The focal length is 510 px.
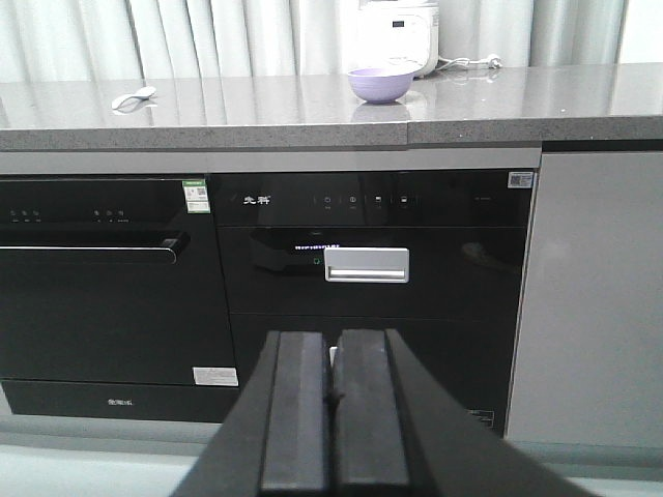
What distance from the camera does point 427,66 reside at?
1.276 m

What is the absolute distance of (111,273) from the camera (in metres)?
1.071

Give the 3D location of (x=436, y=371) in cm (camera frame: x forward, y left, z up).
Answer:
(109.0, -22.5, -29.5)

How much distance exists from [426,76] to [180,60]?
72.0 cm

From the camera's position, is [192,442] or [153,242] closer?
[153,242]

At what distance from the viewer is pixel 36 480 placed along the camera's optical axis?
4.044 feet

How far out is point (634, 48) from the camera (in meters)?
1.353

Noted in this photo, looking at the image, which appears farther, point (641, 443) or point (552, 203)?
point (641, 443)

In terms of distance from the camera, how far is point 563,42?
1.382 meters

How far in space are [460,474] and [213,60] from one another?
62.12 inches

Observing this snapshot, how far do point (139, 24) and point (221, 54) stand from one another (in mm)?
249

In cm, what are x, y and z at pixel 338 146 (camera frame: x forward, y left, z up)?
(90.7, -1.4, 15.2)

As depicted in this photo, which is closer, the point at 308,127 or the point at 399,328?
the point at 308,127

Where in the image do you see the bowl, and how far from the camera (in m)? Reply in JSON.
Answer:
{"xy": [379, 83], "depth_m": 0.978}

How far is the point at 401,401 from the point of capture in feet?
0.272

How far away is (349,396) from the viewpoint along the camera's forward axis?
8.6 cm

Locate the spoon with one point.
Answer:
(146, 92)

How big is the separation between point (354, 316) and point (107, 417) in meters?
0.680

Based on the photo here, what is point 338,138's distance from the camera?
895mm
